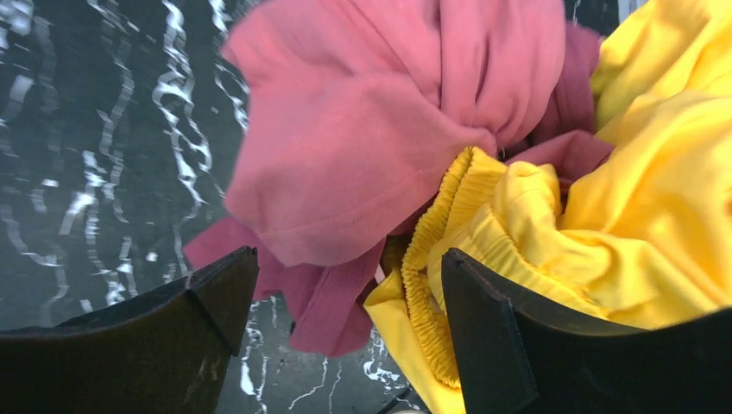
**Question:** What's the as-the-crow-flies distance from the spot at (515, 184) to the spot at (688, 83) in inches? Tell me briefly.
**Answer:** It's about 6.2 inches.

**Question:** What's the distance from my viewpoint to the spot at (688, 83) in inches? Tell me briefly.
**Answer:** The camera is 8.5 inches from the spot at (688, 83).

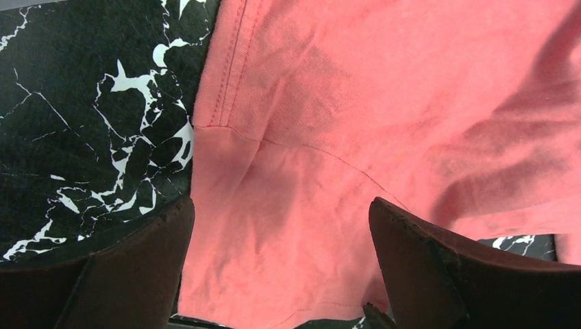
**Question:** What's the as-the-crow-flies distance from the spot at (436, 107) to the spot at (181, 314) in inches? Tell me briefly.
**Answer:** It's about 8.7 inches.

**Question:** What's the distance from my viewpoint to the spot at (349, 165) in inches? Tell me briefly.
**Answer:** The camera is 7.4 inches from the spot at (349, 165).

